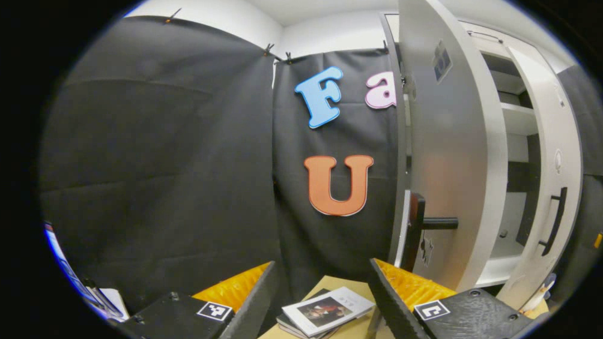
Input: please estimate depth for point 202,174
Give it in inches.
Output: About 25.3in from the camera.
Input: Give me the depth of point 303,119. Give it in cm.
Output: Depth: 95.8cm.
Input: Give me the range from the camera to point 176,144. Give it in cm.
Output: I'd estimate 56.2cm.
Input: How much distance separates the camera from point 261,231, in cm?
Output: Roughly 82.8cm.
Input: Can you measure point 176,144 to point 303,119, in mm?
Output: I get 623mm.
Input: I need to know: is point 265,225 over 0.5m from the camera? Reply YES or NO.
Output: YES
